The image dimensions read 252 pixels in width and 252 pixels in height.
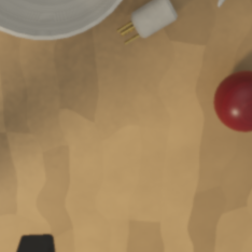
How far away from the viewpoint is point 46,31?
348 millimetres

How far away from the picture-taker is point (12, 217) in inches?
18.81

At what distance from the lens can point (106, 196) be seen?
1.531ft

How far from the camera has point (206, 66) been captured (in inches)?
15.98

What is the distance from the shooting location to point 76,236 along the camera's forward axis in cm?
48.9

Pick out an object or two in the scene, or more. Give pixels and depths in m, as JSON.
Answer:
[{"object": "charger", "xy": [150, 19], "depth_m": 0.360}, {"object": "ball", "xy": [245, 101], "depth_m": 0.363}]

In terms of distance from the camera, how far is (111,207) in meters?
0.473
